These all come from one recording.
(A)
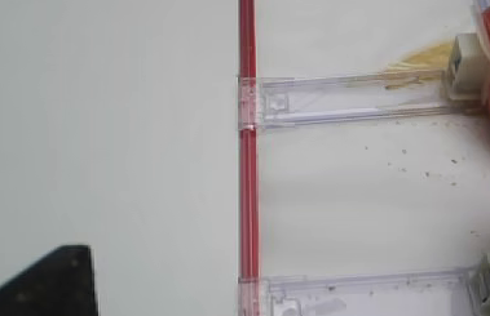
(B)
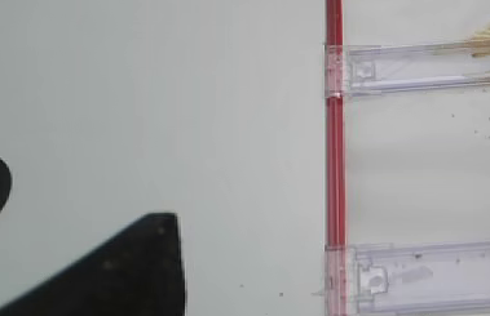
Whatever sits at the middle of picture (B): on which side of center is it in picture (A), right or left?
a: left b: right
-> a
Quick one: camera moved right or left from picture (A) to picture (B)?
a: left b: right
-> a
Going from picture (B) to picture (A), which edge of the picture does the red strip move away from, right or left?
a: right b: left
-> a
